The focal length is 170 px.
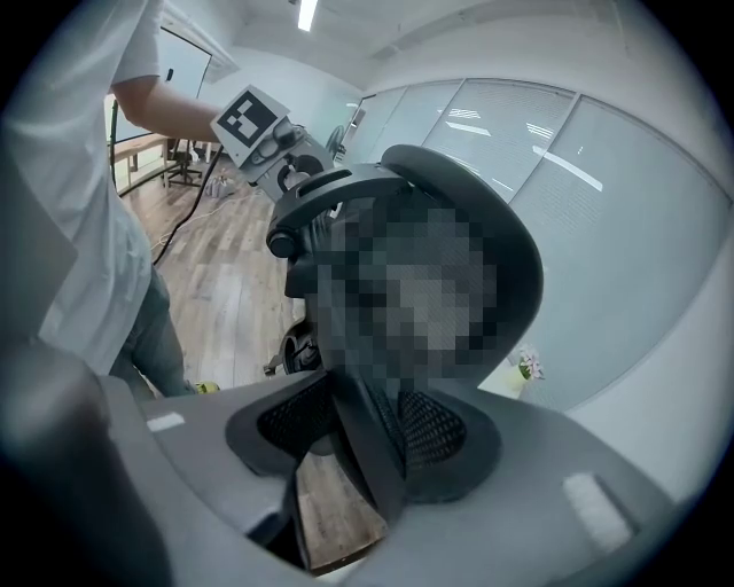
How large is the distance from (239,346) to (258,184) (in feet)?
3.356

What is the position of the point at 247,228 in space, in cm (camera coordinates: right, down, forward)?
(-127.4, -66.4, 162.8)

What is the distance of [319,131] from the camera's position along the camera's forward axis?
3050mm

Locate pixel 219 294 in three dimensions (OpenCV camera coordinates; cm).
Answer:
(-102.1, 3.0, 102.1)

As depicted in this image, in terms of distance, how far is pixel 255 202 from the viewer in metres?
2.076

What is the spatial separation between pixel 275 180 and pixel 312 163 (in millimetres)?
65

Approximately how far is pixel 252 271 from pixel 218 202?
136.1 centimetres

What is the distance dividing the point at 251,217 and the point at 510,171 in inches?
98.61

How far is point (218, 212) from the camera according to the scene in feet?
5.100

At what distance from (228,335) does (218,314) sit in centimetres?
17.1

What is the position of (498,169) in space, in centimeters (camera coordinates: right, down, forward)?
(87.0, -78.6, 83.0)

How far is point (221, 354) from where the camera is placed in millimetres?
796

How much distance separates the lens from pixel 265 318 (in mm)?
1092

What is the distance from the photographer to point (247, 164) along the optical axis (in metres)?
0.182

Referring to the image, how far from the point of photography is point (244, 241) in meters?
1.489

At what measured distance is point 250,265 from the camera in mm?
1326

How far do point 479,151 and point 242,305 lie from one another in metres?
2.009

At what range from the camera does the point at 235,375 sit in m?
0.767
